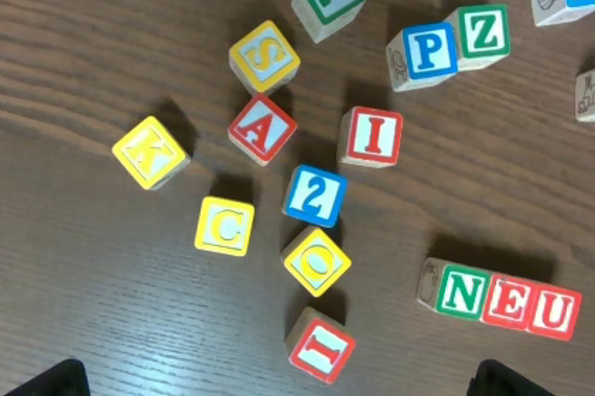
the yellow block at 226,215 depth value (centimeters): 25.7
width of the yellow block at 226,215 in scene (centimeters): 2.9
